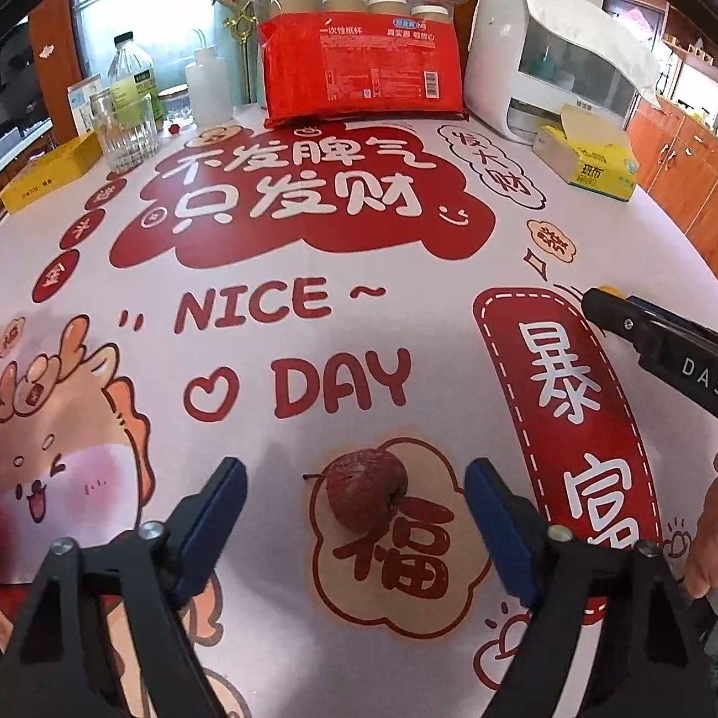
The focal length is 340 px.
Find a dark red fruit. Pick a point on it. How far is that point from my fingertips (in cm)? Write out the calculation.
Where the fingertips would meet: at (350, 463), depth ≈ 13.1 cm
Dark red fruit: at (367, 482), depth ≈ 11.3 cm
Ahead = object depth - fingertip depth = 11.3 - 13.1 = -1.8 cm
Right of the fingertips ≈ 0.6 cm
Down from the fingertips ≈ 0.2 cm
Distance = √(ahead² + right² + down²) = √((-1.8)² + 0.6² + 0.2²) = 1.9 cm
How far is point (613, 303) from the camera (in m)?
0.132
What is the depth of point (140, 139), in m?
0.288
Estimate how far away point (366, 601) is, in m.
0.116
